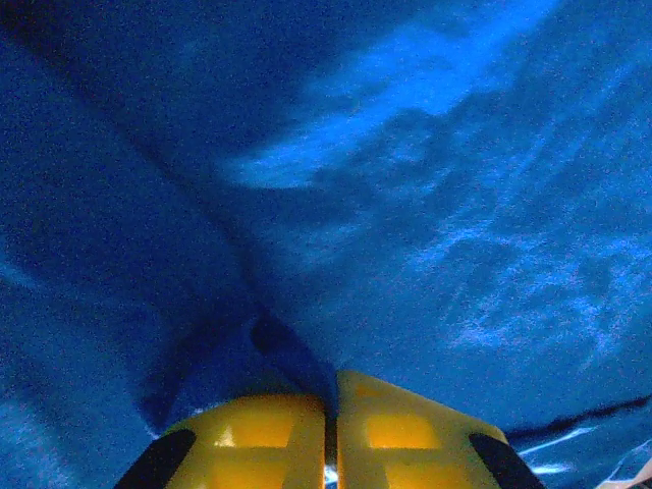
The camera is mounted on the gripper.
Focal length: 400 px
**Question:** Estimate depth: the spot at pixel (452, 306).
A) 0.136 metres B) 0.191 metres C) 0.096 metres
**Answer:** A

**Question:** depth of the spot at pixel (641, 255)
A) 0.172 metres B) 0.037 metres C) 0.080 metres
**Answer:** A

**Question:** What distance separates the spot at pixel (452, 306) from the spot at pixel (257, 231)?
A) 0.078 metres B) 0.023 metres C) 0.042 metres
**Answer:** A

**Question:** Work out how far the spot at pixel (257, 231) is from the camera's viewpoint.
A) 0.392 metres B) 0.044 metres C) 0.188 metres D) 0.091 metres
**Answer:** D

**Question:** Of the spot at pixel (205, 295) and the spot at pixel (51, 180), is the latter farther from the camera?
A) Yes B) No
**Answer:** B

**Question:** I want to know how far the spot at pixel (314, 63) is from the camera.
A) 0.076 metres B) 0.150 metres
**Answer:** A

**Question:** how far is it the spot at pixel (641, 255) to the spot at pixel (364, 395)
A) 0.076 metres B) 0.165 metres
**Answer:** B

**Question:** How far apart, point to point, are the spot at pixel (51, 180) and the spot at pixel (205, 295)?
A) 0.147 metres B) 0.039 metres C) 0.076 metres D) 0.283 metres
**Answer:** B

